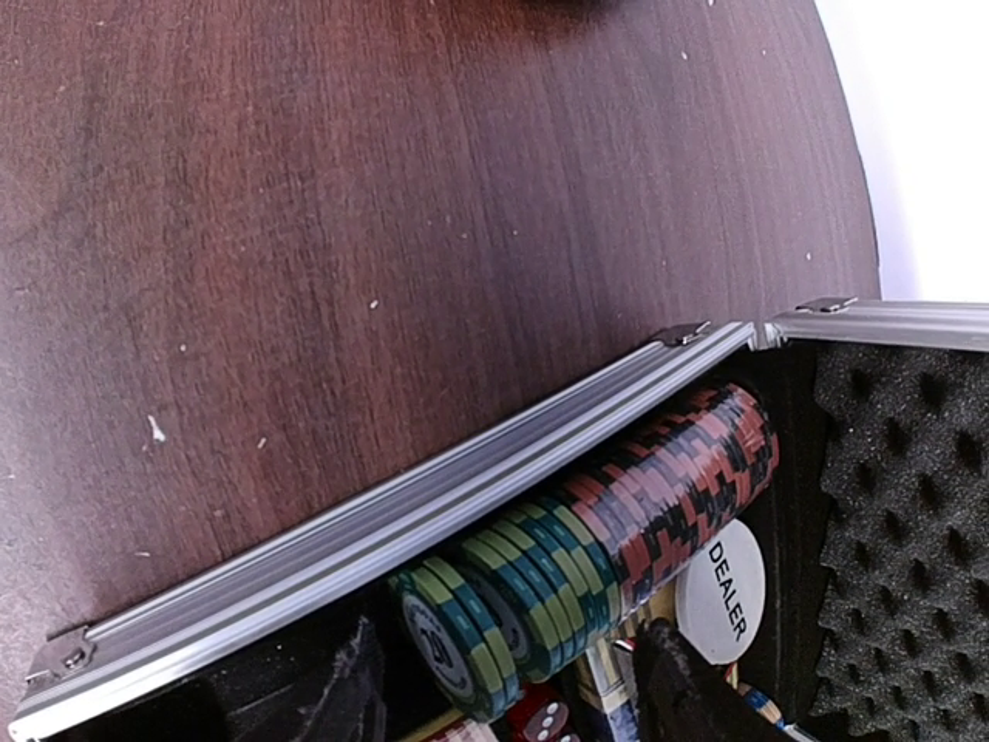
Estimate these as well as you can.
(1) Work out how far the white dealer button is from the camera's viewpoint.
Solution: 0.14 metres
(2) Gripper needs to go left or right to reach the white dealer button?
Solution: Right
